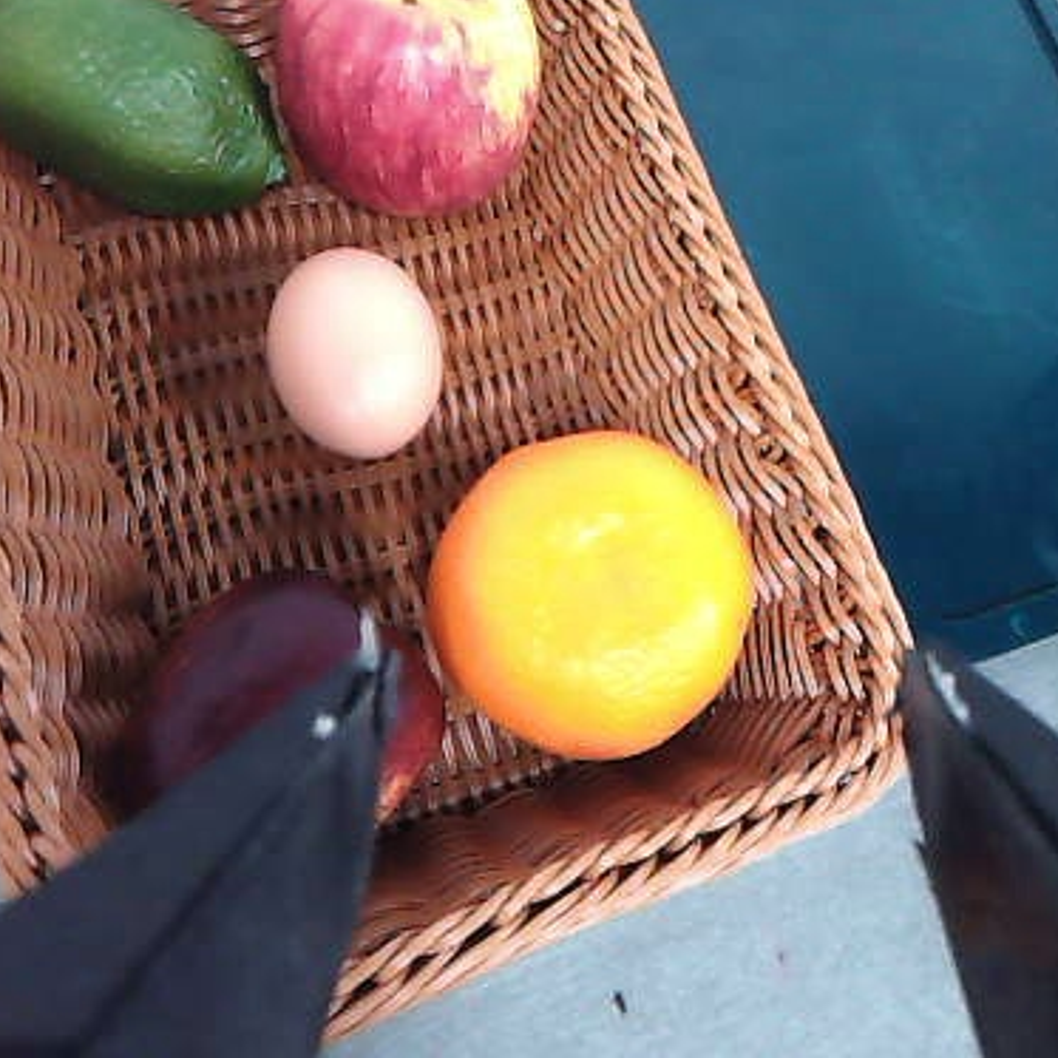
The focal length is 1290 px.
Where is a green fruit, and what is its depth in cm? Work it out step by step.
Pixel: (97, 78)
Edges: (79, 180), (168, 3)
Span in the image = √((168 − 79)² + (180 − 3)²) = 198 px
Real span ≈ 5.2 cm
Depth = focal length × real span / span in the image = 1290 × 5.2 / 198 = 33.9 cm
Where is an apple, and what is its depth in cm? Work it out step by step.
Pixel: (407, 29)
Edges: (276, 72), (537, 72)
Span in the image = 537 − 276 = 261 px
Real span ≈ 6.8 cm
Depth = focal length × real span / span in the image = 1290 × 6.8 / 261 = 33.6 cm
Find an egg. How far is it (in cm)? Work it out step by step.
Pixel: (350, 336)
Edges: (354, 251), (354, 455)
Span in the image = 455 − 251 = 204 px
Real span ≈ 5.4 cm
Depth = focal length × real span / span in the image = 1290 × 5.4 / 204 = 34.1 cm
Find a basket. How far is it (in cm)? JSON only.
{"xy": [117, 463], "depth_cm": 33.4}
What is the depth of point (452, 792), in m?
0.320
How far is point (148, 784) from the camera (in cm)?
26.2
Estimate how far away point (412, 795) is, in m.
0.318
